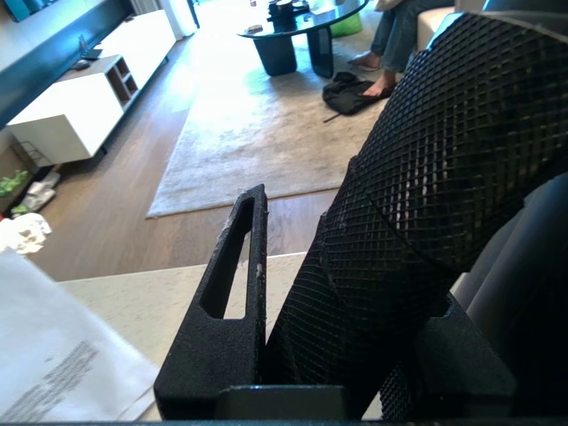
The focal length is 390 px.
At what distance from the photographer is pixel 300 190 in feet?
6.014

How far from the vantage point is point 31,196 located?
93.08 inches

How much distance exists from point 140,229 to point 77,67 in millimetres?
1923

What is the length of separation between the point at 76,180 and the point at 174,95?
1.079 metres

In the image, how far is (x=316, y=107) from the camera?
2.335 meters

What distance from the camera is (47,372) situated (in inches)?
13.86

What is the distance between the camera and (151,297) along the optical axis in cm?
40.2

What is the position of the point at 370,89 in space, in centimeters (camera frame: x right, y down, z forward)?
(49.0, -70.8, 217.5)

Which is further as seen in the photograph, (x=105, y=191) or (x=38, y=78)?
(x=38, y=78)

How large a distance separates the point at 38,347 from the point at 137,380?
0.131m

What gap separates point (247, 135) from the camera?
233.4 cm

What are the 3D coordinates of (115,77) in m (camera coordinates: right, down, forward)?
(-1.293, -1.038, 2.859)

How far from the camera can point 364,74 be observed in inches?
93.87

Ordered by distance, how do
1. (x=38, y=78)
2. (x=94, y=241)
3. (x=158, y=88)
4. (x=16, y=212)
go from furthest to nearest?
(x=158, y=88) → (x=38, y=78) → (x=16, y=212) → (x=94, y=241)

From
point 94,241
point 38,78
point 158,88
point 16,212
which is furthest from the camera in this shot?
point 158,88

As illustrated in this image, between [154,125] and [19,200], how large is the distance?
1024 millimetres

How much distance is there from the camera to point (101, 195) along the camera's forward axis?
2.293 m

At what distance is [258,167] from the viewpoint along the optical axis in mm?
2066

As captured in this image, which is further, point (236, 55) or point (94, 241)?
point (236, 55)

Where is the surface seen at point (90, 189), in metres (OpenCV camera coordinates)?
(-1.235, -0.149, 2.372)

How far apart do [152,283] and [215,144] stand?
2.031 m

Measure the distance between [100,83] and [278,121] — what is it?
138.4 centimetres

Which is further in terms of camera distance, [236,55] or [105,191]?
[236,55]
